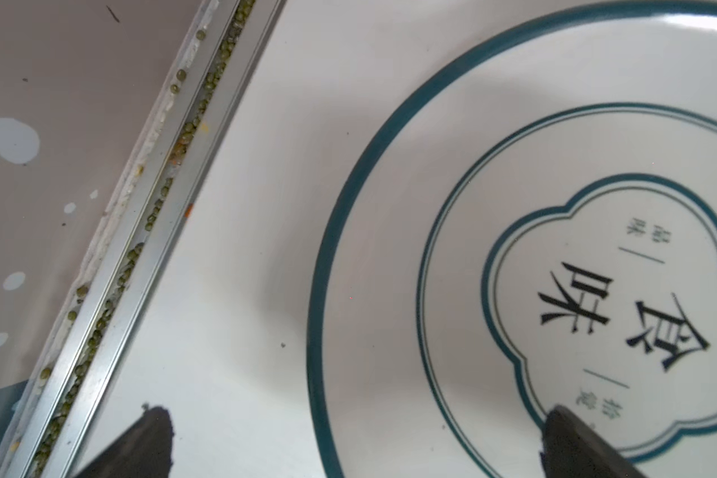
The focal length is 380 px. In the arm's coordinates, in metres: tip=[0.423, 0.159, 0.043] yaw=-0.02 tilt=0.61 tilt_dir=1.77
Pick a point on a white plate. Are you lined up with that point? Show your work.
White plate: pixel (610, 220)
Going straight down, the gripper lands at: (364, 386)
Offset right in the picture ≈ 0.078 m
Offset up in the picture ≈ 0.050 m
Picture right, in the arm's axes = (cos(yaw), sin(yaw)) = (cos(-0.02), sin(-0.02)) = (1.000, -0.020)
Picture up, in the arm's axes = (-sin(yaw), cos(yaw)) = (0.020, 1.000)
Move = offset right × picture right + offset up × picture up = 0.078 × (1.000, -0.020) + 0.050 × (0.020, 1.000) = (0.079, 0.048) m
Target = tip + move = (0.423, 0.159) + (0.079, 0.048) = (0.502, 0.207) m
Distance to move = √(0.079² + 0.048²) = 0.092 m
Lined up (within 0.02 m)? 0.092 ≥ 0.02, so no
